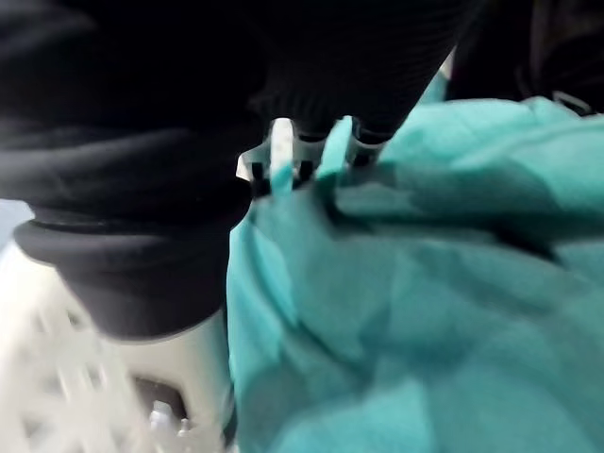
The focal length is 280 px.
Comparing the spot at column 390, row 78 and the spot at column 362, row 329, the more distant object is the spot at column 362, row 329.
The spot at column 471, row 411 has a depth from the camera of 0.086 meters.
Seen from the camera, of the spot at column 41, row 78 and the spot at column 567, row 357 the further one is the spot at column 567, row 357.
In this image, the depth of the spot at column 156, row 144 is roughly 0.045 meters.
